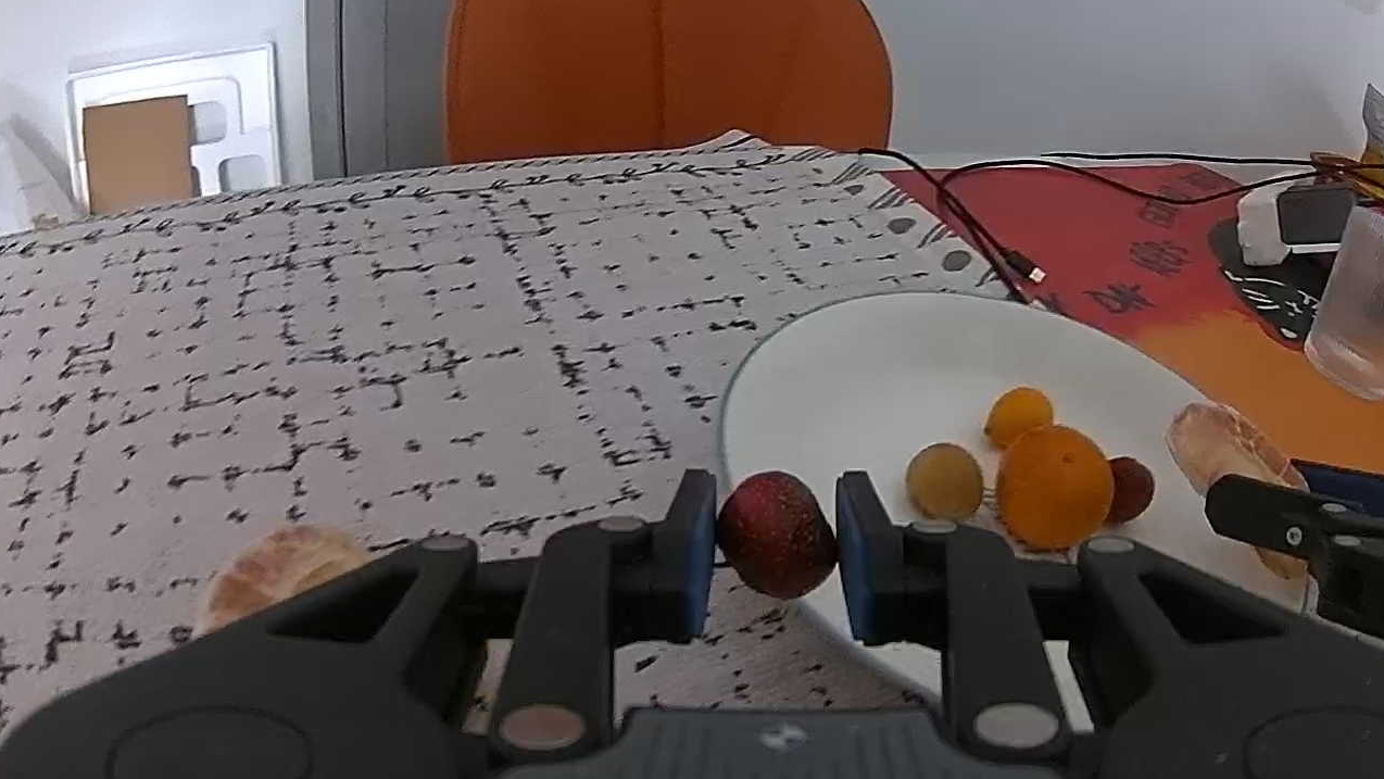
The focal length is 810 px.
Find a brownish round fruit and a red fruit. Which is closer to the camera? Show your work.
Brownish round fruit: pixel (942, 477), depth ≈ 26.0 cm
Red fruit: pixel (774, 531), depth ≈ 12.9 cm
Depths: 12.9 < 26.0
Closer to the camera: red fruit
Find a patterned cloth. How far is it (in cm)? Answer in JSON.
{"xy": [502, 354], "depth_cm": 30.6}
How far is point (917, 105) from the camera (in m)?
1.234
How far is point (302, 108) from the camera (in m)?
1.398
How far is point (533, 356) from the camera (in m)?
0.311
